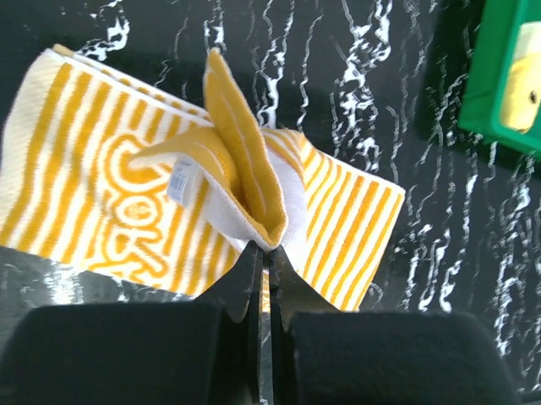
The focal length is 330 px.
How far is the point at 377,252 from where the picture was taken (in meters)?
0.400

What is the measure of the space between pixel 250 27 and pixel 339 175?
180mm

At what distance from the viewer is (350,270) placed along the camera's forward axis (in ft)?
1.282

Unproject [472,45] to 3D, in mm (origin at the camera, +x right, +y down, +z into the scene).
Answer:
(270, -216, 437)

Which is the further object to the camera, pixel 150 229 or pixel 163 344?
pixel 150 229

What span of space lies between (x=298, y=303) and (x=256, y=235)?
61mm

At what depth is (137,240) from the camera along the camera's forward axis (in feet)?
1.007

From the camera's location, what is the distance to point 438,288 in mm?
476

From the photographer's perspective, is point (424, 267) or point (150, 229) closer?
point (150, 229)

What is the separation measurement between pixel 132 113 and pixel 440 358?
12.37 inches

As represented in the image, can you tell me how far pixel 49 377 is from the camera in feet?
0.095

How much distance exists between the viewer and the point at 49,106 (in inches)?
10.57

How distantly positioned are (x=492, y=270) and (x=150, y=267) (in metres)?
0.509

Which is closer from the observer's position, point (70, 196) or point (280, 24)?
point (70, 196)

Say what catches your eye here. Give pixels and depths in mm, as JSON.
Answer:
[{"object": "striped towel", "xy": [84, 169], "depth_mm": 285}]

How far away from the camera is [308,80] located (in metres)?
0.359

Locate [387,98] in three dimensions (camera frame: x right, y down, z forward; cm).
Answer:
(14.1, -13.1, 40.0)

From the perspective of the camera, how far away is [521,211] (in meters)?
0.523
